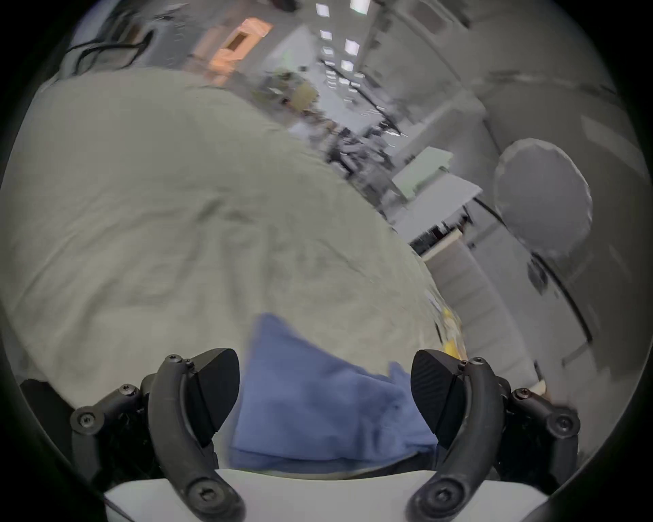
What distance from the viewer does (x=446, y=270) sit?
118.0cm

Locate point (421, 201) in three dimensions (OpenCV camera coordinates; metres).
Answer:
(1.877, -1.205, 3.448)

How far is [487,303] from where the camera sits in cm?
83.6

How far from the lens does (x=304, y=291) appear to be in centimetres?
28.0

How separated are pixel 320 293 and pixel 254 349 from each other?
0.494 ft

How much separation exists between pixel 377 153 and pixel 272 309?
13.827 ft

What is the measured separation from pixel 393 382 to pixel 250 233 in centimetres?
35.7

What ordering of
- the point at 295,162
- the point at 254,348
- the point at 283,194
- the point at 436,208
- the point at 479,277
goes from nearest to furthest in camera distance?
the point at 254,348 < the point at 283,194 < the point at 295,162 < the point at 479,277 < the point at 436,208

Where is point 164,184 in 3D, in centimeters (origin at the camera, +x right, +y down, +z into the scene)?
(-21.7, -10.4, 18.6)

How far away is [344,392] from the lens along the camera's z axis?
0.699 feet

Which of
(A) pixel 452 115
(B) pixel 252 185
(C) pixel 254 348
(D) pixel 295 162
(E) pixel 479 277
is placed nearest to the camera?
(C) pixel 254 348

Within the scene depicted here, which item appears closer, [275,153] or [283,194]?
[283,194]

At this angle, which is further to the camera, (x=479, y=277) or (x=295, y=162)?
(x=479, y=277)

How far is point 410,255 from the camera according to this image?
1202 millimetres

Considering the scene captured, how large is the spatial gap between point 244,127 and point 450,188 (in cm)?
352.6

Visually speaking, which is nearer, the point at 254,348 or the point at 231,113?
the point at 254,348

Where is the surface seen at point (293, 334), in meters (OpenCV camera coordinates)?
(-0.040, 0.087, 0.219)

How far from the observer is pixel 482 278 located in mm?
940

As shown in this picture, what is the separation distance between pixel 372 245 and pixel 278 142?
0.569 meters

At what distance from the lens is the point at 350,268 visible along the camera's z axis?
0.441 meters

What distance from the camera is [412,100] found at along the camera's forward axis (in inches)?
188.31

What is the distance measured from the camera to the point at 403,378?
0.332m

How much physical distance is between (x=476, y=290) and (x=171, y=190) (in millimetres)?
1359
